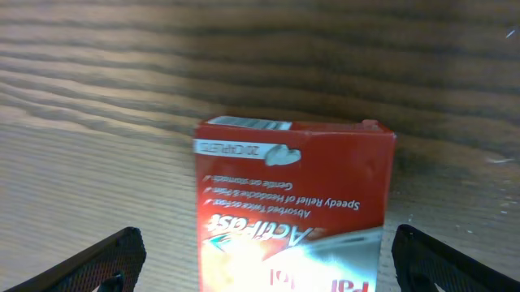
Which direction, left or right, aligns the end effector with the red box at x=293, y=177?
My answer: right.

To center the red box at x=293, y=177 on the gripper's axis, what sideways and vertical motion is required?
It's 12 mm to the right and 23 mm up.

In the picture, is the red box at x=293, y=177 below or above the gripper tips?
The red box at x=293, y=177 appears above the gripper tips in the picture.

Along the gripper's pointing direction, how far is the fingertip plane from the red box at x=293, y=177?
About 6 mm along the axis.

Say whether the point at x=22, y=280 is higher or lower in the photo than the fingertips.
In the photo, the point at x=22, y=280 appears lower than the fingertips.

